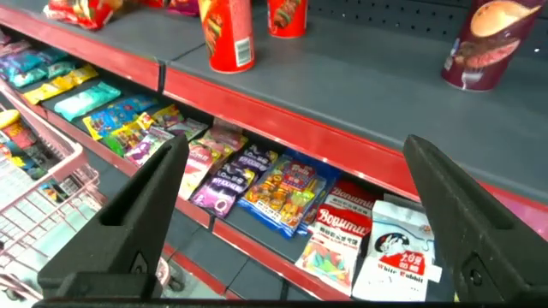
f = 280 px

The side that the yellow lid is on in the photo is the left.
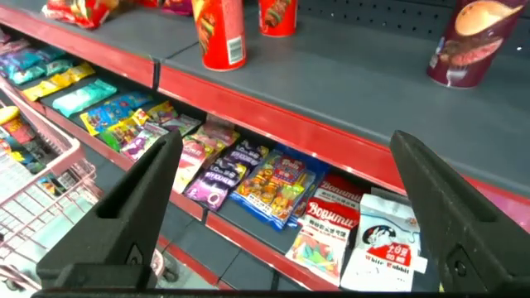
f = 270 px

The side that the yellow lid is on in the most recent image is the left.
